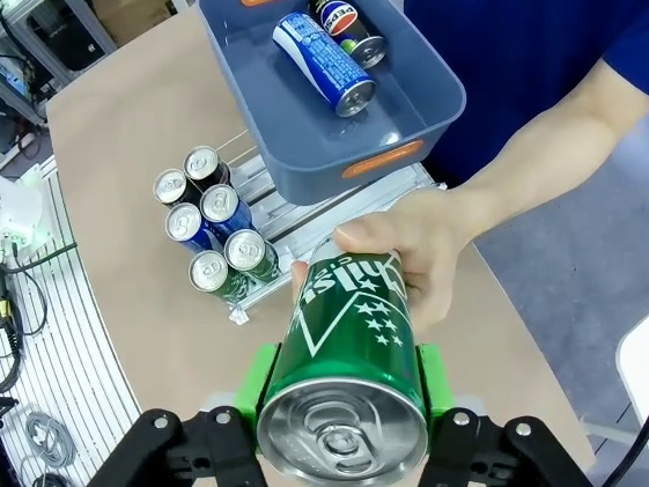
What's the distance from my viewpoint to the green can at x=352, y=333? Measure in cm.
11.6 cm
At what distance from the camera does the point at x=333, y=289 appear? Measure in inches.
5.6 in
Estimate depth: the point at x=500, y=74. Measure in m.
0.444 m
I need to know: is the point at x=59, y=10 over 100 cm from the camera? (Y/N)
Y
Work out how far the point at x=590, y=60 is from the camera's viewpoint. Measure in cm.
34.6 cm
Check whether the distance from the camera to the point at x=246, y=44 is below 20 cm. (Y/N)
N
